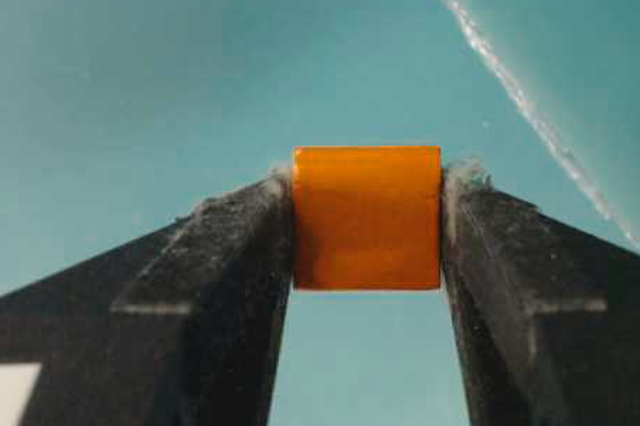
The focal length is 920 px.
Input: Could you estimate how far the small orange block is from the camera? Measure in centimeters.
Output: 14.2cm
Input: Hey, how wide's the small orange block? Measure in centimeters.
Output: 2.2cm
